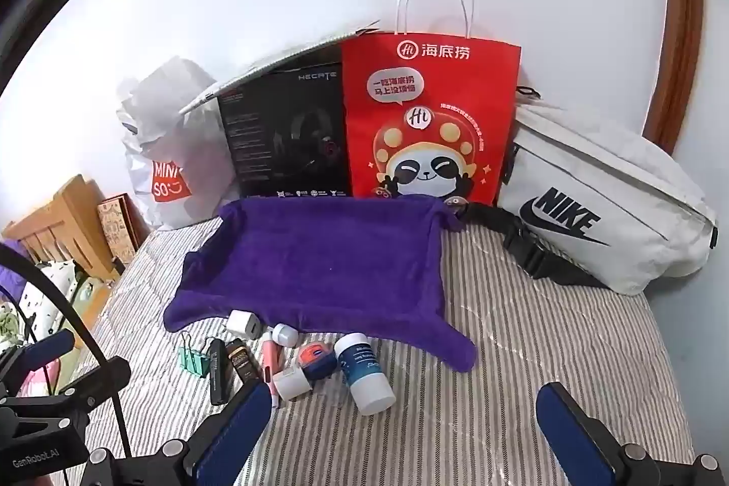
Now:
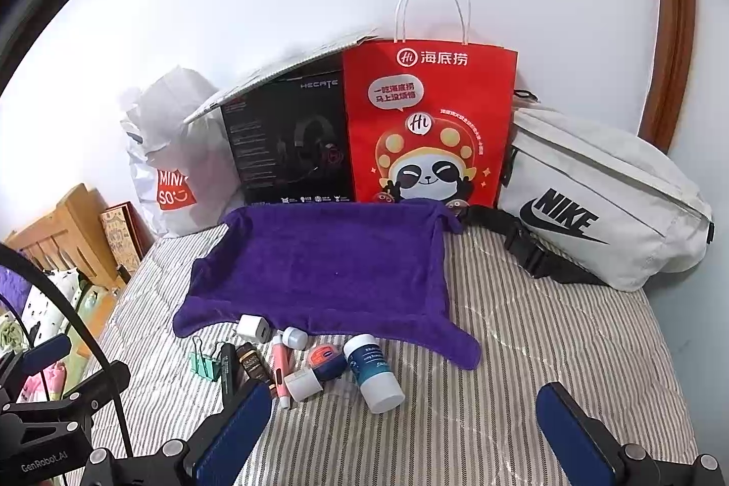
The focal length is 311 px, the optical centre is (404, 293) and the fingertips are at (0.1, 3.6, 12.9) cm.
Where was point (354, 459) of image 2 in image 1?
[343, 461]
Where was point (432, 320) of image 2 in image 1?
[426, 319]
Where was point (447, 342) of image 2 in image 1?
[441, 343]
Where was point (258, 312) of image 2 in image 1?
[249, 308]
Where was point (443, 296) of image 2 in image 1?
[439, 295]
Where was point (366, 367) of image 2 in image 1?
[356, 367]
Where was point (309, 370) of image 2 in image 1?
[298, 369]
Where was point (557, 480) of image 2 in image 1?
out of view
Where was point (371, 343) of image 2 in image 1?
[362, 343]
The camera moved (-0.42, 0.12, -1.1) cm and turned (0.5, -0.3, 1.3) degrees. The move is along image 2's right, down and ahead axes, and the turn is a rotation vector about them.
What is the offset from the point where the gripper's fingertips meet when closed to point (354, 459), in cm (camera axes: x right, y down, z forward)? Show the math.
Match in image 1: (343, 461)
Lens distortion: too large to triangulate
Estimated depth ≈ 25.7 cm
Right of the camera ≈ -4.6 cm
Down from the camera ≈ 15.4 cm
From the fingertips = (right, down, depth) − fingertips = (-4.6, 15.4, 25.7) − (0.1, 3.6, 12.9) = (-4.7, 11.8, 12.8) cm
Would closing now pinch that exact spot? no
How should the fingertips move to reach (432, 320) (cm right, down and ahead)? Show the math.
Match in image 1: (426, 319)
Lens distortion: small
With the camera's turn undone = (426, 319) rotated by (-0.5, 0.3, -1.3) degrees = (428, 321)
Parallax in x = 428 − 432 = -4 px, too small to triangulate
Estimated depth ≈ 31.7 cm
Right of the camera = (x − centre x) × depth ÷ focal length = (432 − 404) × 31.7 ÷ 311 = 2.9 cm
Down from the camera = (y − centre y) × depth ÷ focal length = (320 − 293) × 31.7 ÷ 311 = 2.8 cm
From the fingertips = (right, down, depth) − fingertips = (2.9, 2.8, 31.7) − (0.1, 3.6, 12.9) = (2.8, -0.8, 18.8) cm
Would closing now pinch that exact spot? no
